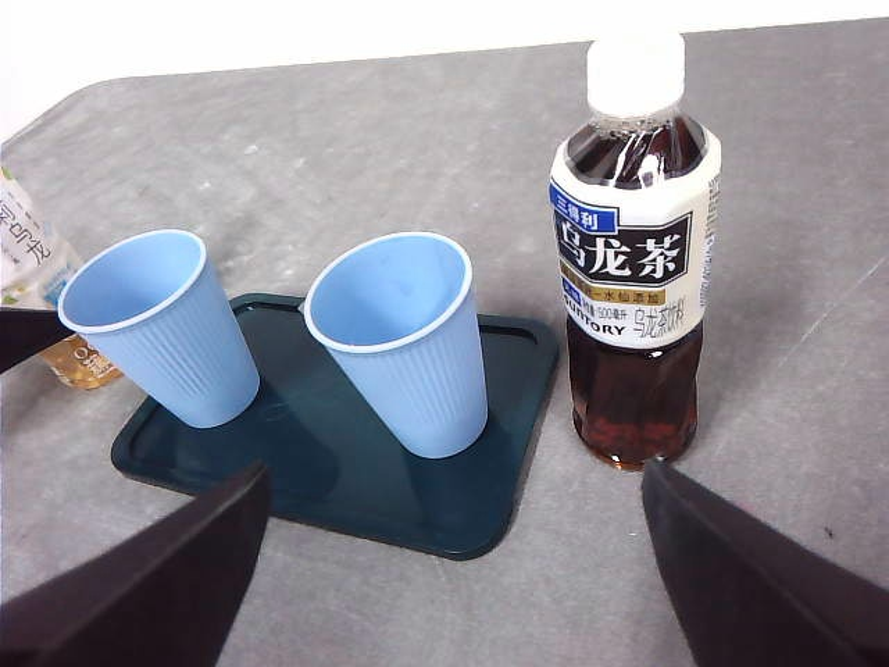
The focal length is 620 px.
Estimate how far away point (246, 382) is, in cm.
39.7
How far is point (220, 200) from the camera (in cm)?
59.3
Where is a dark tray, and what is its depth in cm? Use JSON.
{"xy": [343, 478], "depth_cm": 35.1}
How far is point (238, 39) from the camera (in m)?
0.77
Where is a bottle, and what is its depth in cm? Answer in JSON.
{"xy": [634, 179], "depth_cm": 20.6}
